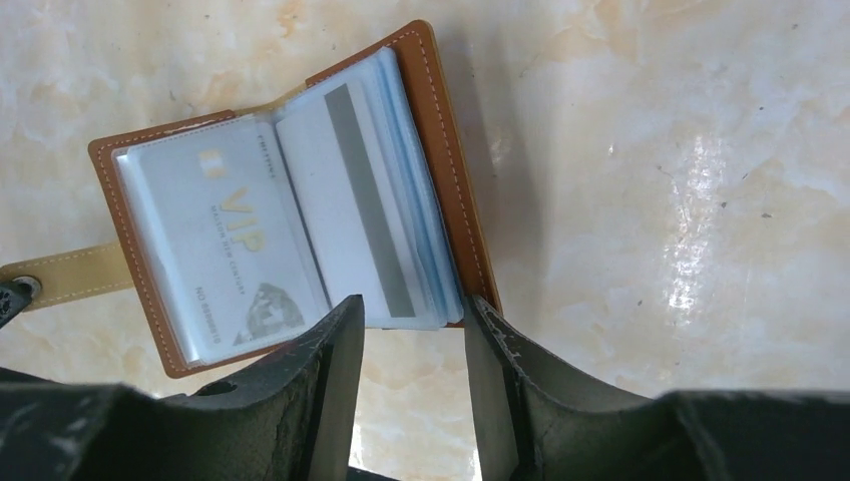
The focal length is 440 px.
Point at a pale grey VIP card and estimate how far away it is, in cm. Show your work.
Pixel: (214, 207)
Edge pixels: (190, 133), (258, 347)
Span in pixels = √((258 − 190)² + (347 − 133)²) = 225 px
Real span ≈ 9.1 cm
Depth = focal length × real span / span in pixels = 440 × 9.1 / 225 = 17.8 cm
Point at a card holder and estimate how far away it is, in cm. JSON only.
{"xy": [438, 234], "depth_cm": 14.3}
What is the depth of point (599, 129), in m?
0.149
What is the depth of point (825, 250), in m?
0.136
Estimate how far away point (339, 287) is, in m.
0.176
